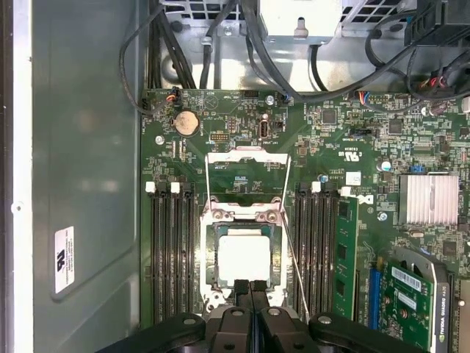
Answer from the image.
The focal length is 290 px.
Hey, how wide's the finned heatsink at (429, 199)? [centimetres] 4.8
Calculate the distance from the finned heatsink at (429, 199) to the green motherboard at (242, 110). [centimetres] 17.5
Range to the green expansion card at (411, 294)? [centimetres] 20.1
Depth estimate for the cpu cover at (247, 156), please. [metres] 0.252
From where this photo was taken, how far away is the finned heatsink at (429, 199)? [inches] 9.6
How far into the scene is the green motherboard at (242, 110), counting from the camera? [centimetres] 25.1
